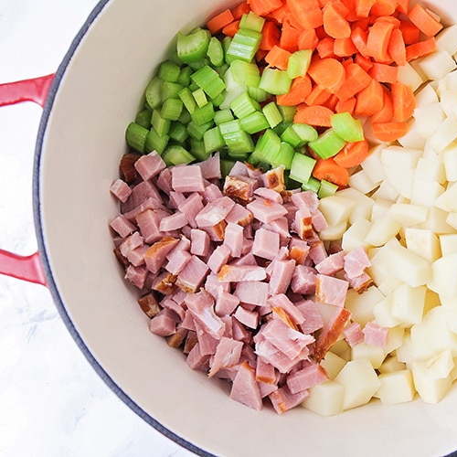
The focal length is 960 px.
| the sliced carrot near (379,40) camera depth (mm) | 472 |
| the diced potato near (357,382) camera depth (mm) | 462 |
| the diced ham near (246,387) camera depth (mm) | 457 |
